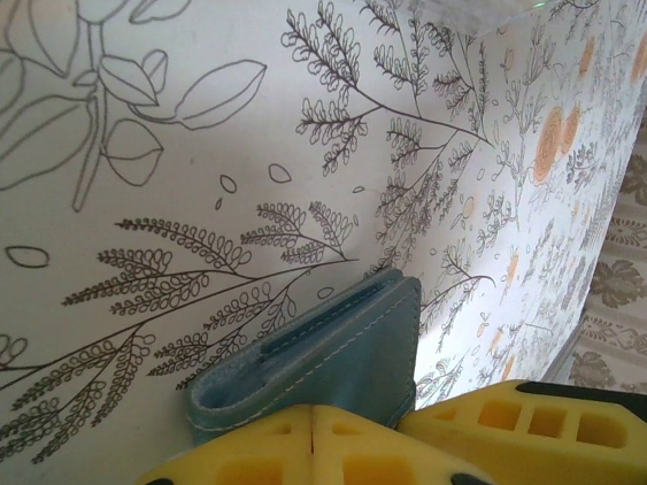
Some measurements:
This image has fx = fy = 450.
How far is the wallet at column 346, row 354 from the end effector fingertips?
1.7 cm

